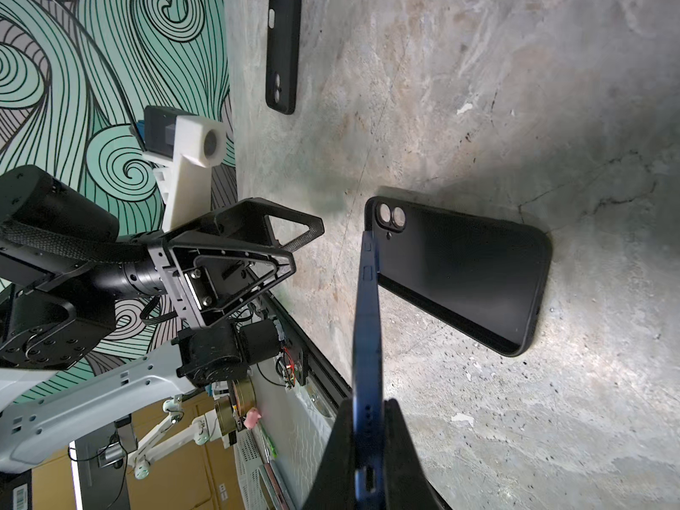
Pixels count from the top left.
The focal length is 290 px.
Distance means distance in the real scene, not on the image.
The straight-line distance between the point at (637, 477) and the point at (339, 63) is 0.343 meters.
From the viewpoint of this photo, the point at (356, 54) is 0.253 meters away.
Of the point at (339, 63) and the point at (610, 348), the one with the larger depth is the point at (339, 63).
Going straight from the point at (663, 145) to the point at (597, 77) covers 0.039 meters.
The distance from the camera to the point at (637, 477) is 0.123 meters.
